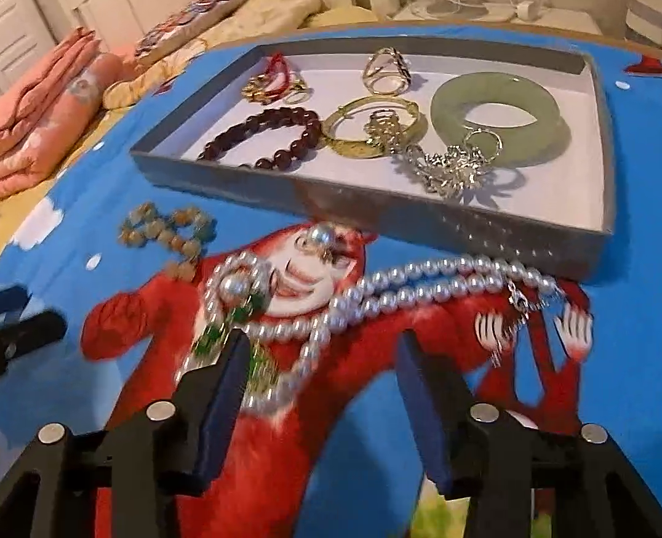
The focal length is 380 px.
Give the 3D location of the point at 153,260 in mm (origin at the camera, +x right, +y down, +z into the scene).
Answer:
(-105, -4, 208)

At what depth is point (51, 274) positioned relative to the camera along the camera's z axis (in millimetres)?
231

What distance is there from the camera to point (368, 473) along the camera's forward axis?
4.56 inches

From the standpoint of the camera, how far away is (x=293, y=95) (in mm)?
280

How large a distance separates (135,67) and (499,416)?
4.566 ft

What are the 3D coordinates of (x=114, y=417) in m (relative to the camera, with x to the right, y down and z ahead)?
(-0.102, 0.072, 0.150)

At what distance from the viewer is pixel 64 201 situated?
11.44 inches

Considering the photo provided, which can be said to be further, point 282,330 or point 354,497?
point 282,330

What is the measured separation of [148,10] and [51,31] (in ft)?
3.319

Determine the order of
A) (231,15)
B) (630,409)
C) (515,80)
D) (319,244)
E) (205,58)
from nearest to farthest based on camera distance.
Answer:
1. (630,409)
2. (319,244)
3. (515,80)
4. (205,58)
5. (231,15)

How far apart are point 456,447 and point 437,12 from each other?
0.937 m

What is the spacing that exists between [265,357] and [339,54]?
25.7cm

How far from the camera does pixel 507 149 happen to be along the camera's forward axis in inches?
6.83

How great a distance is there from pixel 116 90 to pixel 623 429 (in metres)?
1.217

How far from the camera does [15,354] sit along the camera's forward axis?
13.6 cm

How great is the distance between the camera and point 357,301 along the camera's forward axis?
0.148 m

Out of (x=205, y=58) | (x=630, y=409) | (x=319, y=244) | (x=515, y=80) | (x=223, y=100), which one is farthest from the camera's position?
(x=205, y=58)

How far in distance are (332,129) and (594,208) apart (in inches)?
6.45

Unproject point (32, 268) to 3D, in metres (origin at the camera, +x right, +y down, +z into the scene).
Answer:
(-0.250, 0.003, 0.246)

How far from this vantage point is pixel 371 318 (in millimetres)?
152

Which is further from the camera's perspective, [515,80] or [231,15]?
[231,15]

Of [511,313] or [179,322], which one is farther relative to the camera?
[179,322]

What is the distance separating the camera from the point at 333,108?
0.254 m
